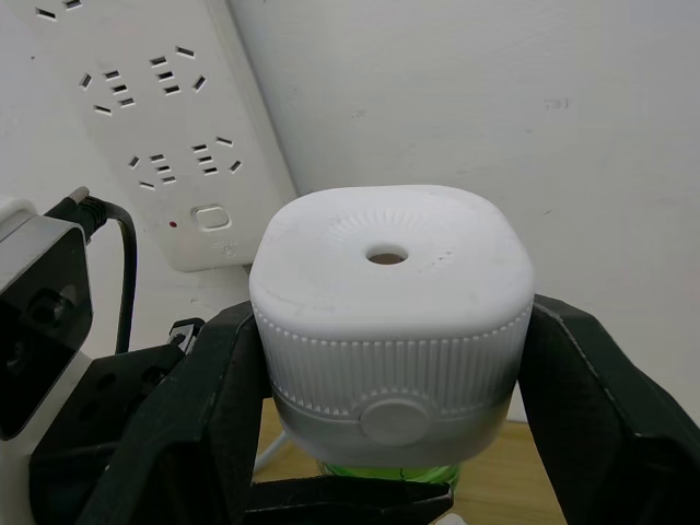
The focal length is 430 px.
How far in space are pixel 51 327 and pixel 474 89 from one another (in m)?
0.20

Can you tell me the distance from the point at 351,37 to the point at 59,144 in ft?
0.66

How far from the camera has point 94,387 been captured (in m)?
0.12

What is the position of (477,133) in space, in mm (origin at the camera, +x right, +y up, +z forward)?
(66, 68, 220)

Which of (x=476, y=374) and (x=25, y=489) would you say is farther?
(x=25, y=489)

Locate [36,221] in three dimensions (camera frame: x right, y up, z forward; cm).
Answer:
(-7.1, 1.0, 9.7)

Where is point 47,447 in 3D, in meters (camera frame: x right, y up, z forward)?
(-0.074, -0.045, 0.105)

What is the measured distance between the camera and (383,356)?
71 mm

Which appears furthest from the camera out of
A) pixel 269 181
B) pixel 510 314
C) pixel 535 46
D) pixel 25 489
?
pixel 269 181

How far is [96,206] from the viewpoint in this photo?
5.50 inches

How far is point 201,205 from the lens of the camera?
0.801ft

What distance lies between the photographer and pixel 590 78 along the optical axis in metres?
0.19

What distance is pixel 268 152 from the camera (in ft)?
0.74

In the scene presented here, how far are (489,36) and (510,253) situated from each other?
152mm

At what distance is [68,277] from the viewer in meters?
0.10

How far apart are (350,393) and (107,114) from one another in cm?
21.4

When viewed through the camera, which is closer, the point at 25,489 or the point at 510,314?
the point at 510,314

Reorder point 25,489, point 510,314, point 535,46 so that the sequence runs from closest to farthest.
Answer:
1. point 510,314
2. point 25,489
3. point 535,46

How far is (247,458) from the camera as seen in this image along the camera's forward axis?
0.07 metres

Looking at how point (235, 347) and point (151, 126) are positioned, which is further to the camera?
point (151, 126)

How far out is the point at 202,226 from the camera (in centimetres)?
25.3

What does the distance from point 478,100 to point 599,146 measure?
0.07 m
